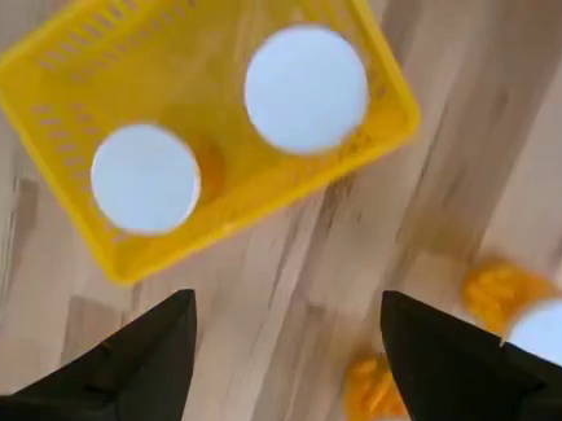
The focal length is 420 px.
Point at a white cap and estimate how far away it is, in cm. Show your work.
Position in the image: (306, 83)
Edge pixels: (260, 135), (350, 45)
Size in the image = √((350 − 260)² + (135 − 45)²) = 127 px
Real size ≈ 4.5 cm
Depth = focal length × real size ÷ size in the image = 420 × 4.5 ÷ 127 = 14.9 cm
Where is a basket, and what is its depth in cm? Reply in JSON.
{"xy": [127, 62], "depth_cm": 22.4}
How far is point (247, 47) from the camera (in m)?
0.216
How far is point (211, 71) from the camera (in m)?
0.221
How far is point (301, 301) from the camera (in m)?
0.247
